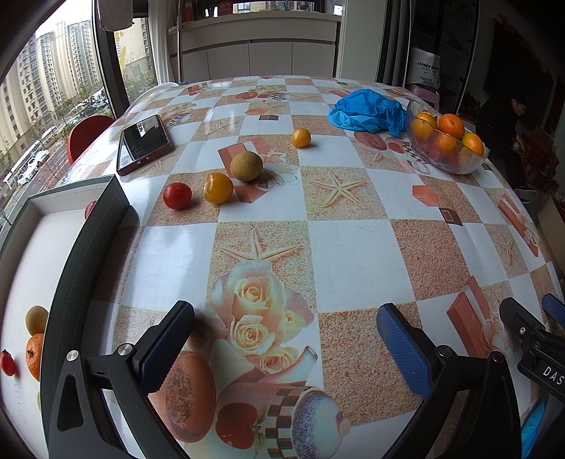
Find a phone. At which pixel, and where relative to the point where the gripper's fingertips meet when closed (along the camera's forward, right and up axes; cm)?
(143,143), offset (8.5, -18.1, 16.0)

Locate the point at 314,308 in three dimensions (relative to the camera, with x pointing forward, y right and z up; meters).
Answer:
(0.114, 0.016, -0.036)

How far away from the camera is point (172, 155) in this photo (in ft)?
0.678

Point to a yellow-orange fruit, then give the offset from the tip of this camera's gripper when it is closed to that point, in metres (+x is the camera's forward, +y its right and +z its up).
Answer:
(218, 188), offset (0.015, -0.047, 0.072)

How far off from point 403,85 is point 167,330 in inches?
66.69

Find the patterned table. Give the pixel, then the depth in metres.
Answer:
[357,261], 0.131 metres

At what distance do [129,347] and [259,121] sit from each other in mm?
271

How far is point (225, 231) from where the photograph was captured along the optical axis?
0.469 feet

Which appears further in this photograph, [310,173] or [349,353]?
[310,173]

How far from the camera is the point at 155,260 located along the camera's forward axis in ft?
0.421

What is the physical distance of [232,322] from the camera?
10.8 cm

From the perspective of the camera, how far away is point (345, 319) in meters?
0.110

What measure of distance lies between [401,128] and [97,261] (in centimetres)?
37.0

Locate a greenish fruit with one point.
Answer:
(36, 320)

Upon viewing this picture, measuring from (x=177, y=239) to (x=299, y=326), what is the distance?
9.9 cm

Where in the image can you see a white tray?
[32,247]

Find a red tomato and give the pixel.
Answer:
(177, 195)

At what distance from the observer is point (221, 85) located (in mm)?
386

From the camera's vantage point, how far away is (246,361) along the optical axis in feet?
0.315

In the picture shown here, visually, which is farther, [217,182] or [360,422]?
[217,182]

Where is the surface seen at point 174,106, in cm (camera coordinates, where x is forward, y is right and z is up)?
(32.3, -21.4, 26.2)

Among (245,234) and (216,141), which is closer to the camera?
(245,234)

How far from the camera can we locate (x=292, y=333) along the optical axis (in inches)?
4.16
